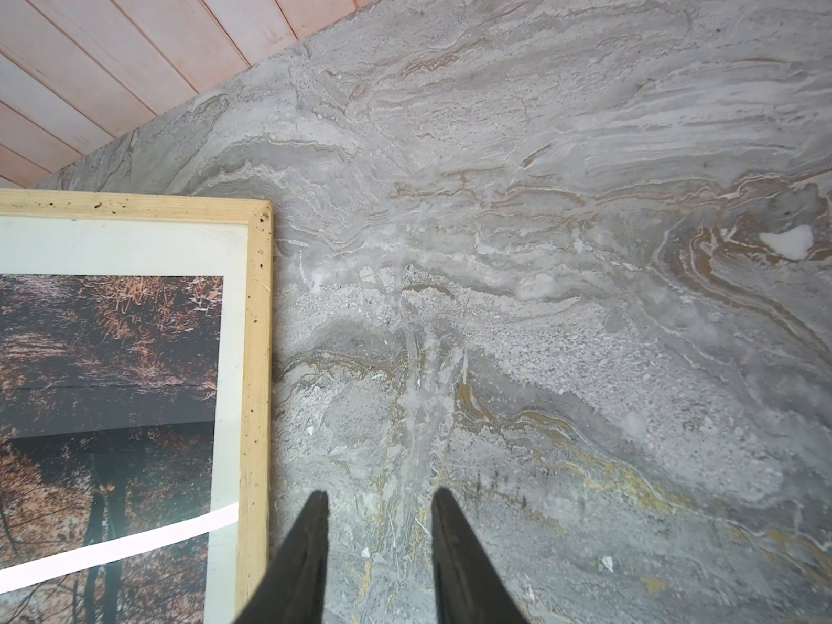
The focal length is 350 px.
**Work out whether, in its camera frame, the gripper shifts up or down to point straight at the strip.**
Down.

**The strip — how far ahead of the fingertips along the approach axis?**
0.077 m.

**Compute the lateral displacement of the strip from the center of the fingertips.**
0.228 m left.

